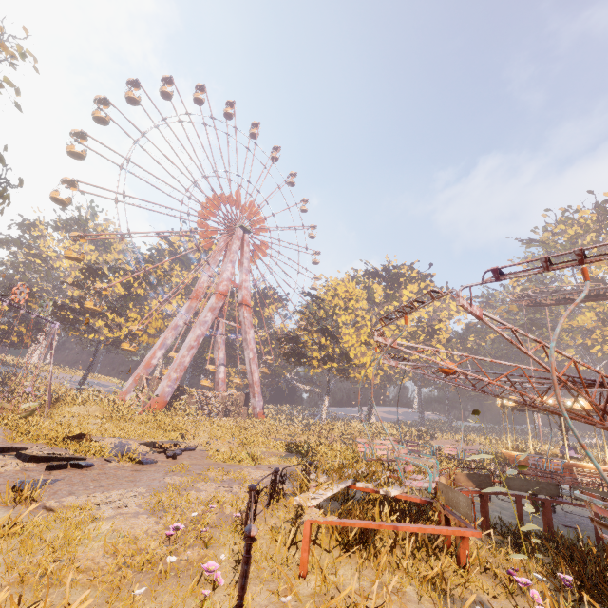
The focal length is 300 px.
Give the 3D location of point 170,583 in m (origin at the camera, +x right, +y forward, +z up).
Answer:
(-1.48, 3.38, -3.11)

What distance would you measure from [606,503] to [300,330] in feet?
129

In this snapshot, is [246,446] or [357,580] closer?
[357,580]

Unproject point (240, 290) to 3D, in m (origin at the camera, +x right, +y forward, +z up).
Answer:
(-8.97, 43.19, 1.96)

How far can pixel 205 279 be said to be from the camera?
44312 mm

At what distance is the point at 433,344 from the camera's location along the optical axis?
49688 mm

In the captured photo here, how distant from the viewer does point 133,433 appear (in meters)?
16.2

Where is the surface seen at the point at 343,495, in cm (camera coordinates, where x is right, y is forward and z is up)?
(108, 834, -525)

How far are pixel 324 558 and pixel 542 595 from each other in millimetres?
3174

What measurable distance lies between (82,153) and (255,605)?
1593 inches

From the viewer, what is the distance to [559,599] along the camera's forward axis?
4328 millimetres

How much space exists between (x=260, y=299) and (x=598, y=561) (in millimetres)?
68268

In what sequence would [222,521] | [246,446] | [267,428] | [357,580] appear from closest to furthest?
[357,580], [222,521], [246,446], [267,428]

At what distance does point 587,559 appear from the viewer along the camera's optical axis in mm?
4957

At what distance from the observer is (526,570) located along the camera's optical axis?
514 cm

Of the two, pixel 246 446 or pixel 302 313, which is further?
pixel 302 313

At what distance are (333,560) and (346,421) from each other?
248ft

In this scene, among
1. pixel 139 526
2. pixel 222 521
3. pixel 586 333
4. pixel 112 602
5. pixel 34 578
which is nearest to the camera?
pixel 112 602

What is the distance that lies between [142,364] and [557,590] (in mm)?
40923

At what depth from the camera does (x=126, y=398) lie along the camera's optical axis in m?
35.6

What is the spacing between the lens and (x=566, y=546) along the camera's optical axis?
5363mm

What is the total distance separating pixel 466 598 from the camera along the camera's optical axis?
12.9ft

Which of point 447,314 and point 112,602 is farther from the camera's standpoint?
point 447,314
